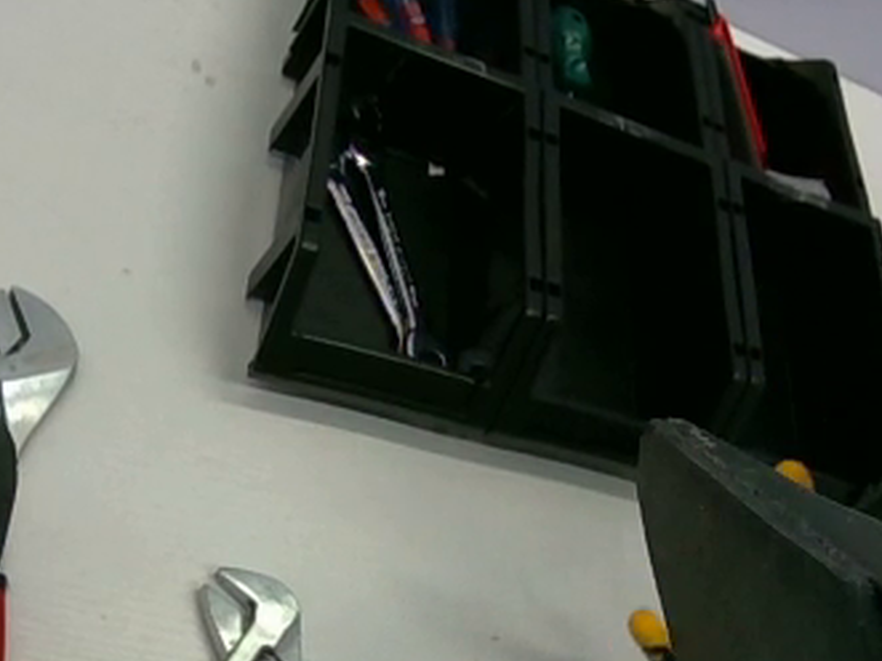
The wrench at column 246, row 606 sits 301 mm from the gripper's fingertips.
